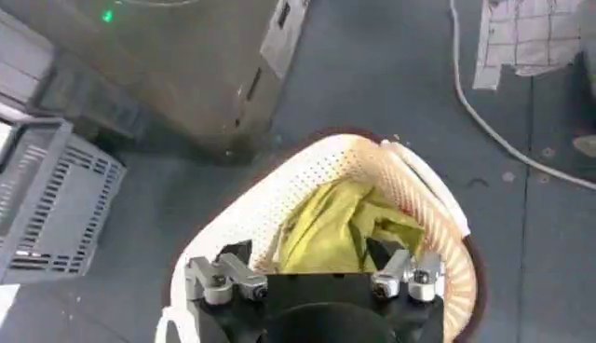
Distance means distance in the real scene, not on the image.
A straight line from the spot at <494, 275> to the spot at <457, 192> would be 10.9cm long.
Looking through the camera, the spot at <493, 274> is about 36.0cm away.
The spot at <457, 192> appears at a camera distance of 41.0cm.
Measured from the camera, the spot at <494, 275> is 36.0cm away.
